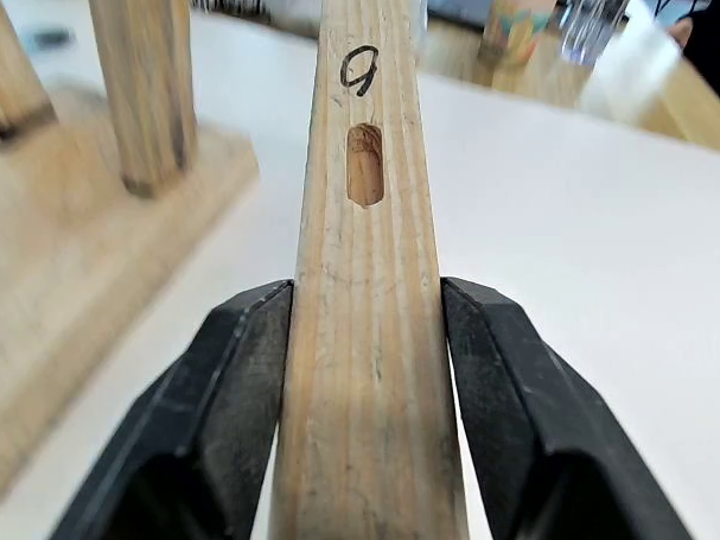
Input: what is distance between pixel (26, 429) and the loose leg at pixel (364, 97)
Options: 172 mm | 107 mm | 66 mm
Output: 172 mm
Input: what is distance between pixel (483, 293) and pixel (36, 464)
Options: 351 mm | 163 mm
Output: 163 mm
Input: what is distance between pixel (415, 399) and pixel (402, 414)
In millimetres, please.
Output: 5 mm
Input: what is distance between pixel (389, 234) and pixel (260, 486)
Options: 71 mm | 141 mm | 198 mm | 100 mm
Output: 71 mm
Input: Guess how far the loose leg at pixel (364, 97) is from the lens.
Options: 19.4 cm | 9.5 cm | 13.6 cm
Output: 13.6 cm
